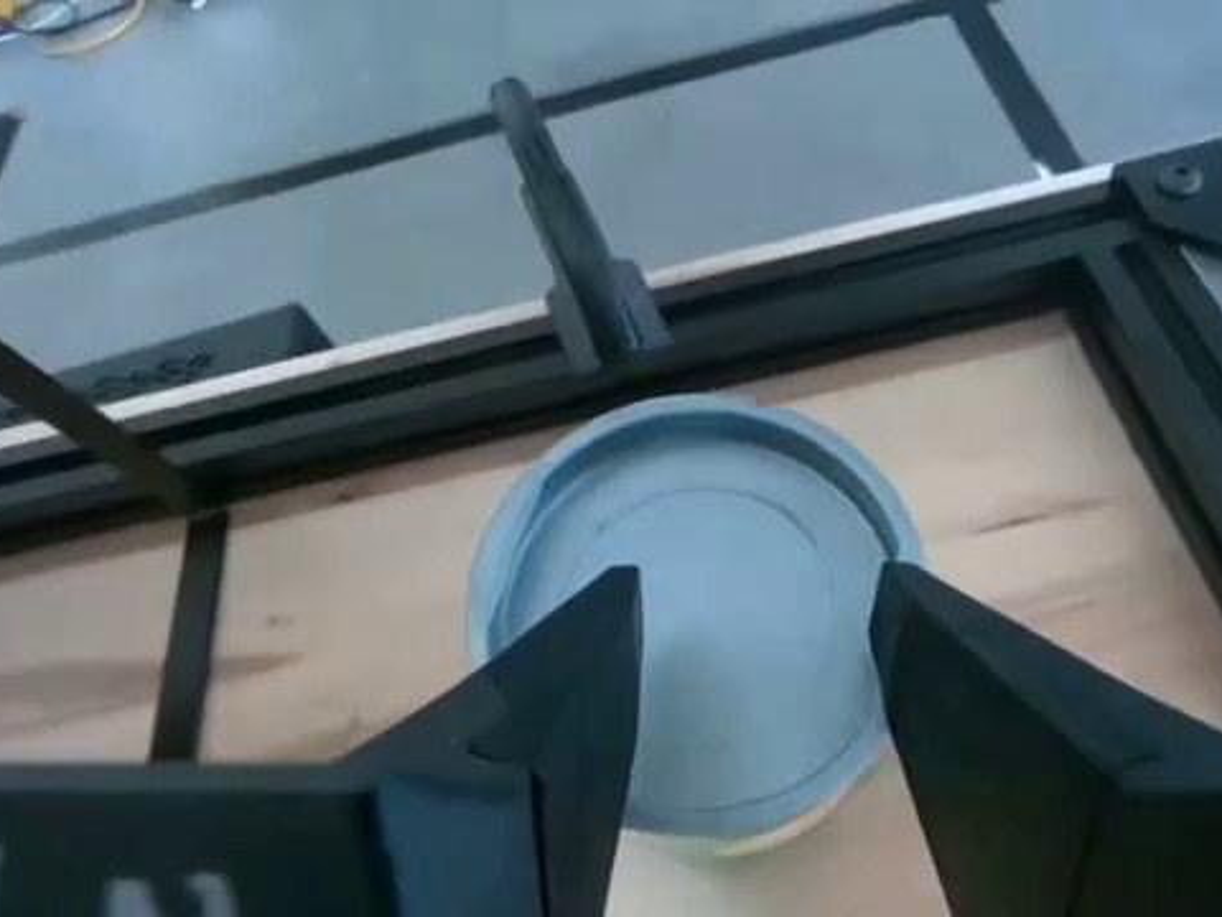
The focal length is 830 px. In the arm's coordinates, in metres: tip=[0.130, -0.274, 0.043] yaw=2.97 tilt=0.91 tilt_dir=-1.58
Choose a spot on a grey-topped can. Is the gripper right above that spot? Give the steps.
Grey-topped can: pixel (688, 599)
Where the gripper would land: (767, 606)
Error right in the image ≈ -0.010 m
Error up in the image ≈ 0.001 m
Image right, in the arm's axes = (cos(yaw), sin(yaw)) = (cos(2.97), sin(2.97)) = (-0.985, 0.171)
Image up, in the arm's axes = (-sin(yaw), cos(yaw)) = (-0.171, -0.985)
Move = error right × image right + error up × image up = -0.010 × (-0.985, 0.171) + 0.001 × (-0.171, -0.985) = (0.010, -0.003) m
Goal = tip + move = (0.130, -0.274) + (0.010, -0.003) = (0.140, -0.277) m
Length of the move = √(0.010² + (-0.003)²) = 0.010 m
Lined up (within 0.02 m)? 0.010 < 0.02, so yes
